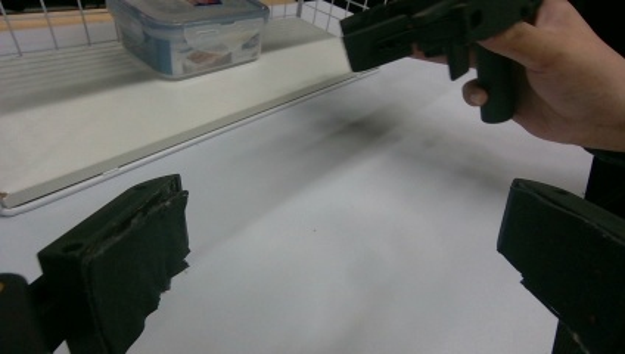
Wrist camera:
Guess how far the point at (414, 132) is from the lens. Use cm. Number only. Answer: 32
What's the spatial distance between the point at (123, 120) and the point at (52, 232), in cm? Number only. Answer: 9
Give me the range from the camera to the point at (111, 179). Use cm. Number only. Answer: 20
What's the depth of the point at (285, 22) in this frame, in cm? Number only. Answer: 45
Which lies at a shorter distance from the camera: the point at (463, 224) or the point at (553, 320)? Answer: point at (553, 320)
